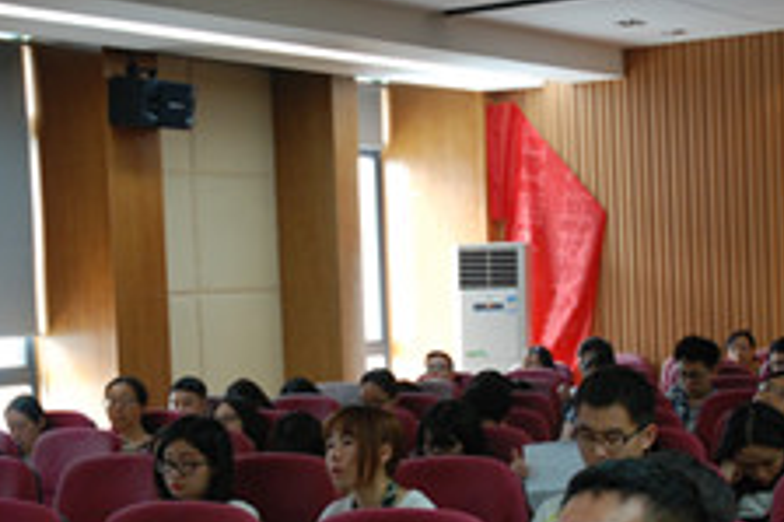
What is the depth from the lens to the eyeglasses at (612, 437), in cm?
490.0
